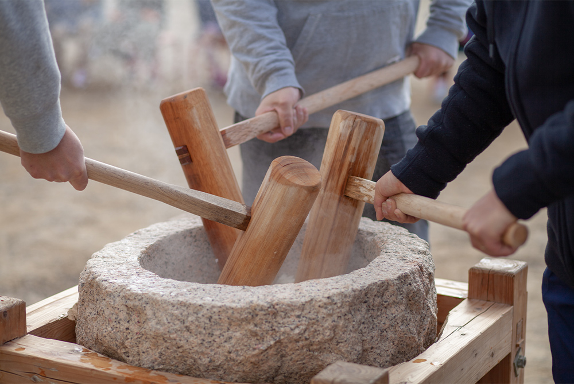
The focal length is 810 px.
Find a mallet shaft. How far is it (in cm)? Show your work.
Position in the image: (320, 100)
Edge pixels: (223, 139), (419, 60)
Span in pixels = √((419 - 223)² + (139 - 60)²) = 211 px
Physical span ≈ 40.9 cm
Distance = focal length · physical span / span in pixels = 810 · 40.9 / 211 = 157.0 cm
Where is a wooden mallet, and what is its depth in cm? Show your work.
Position in the image: (214, 143)
Edge pixels: (185, 170), (414, 55)
Span in pixels = √((414 - 185)² + (170 - 55)²) = 256 px
Physical span ≈ 43.7 cm
Distance = focal length · physical span / span in pixels = 810 · 43.7 / 256 = 138.3 cm
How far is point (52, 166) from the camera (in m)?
1.175
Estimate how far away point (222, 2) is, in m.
1.571
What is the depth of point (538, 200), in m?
0.936
